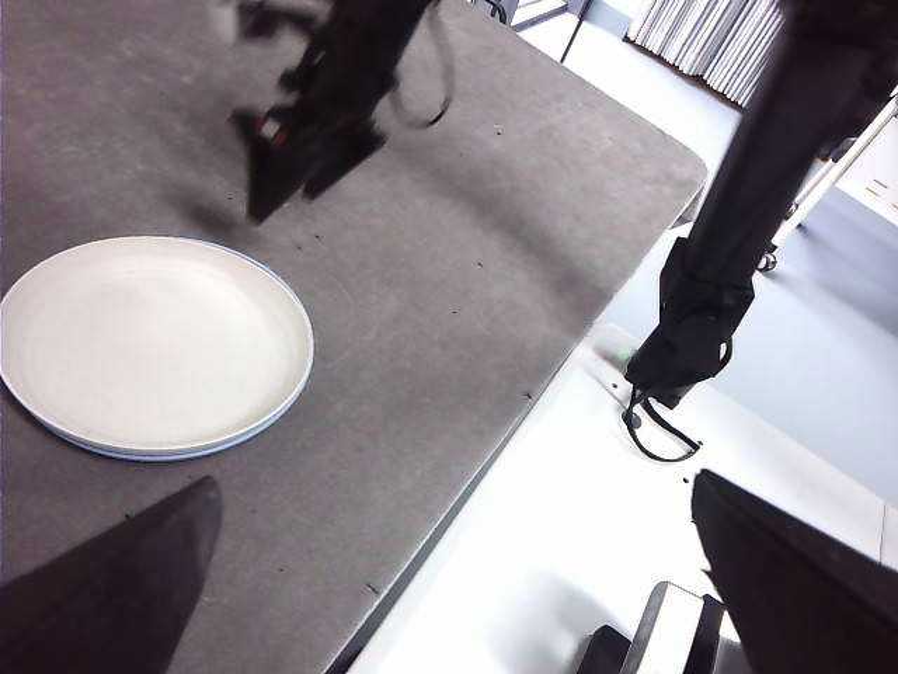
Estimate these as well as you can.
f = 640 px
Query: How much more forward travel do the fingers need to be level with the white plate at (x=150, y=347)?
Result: Approx. 33.6 cm
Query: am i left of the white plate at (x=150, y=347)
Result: No
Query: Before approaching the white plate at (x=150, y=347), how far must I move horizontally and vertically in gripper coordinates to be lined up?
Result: 22.9 cm left, 10.1 cm down
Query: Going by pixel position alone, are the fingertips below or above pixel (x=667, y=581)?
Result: Above
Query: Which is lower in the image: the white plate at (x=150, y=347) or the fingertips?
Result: The fingertips
